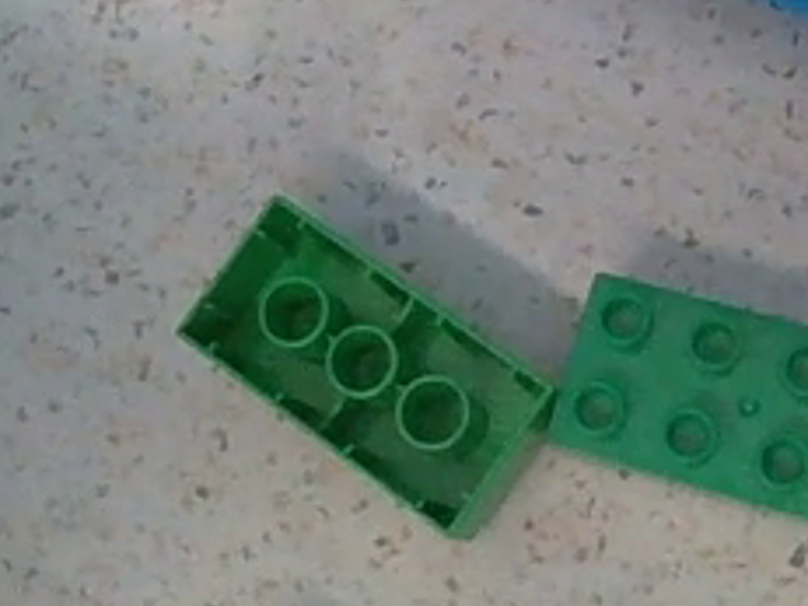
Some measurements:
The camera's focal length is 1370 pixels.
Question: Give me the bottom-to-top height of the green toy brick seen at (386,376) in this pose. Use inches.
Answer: I'd say 0.9 inches.

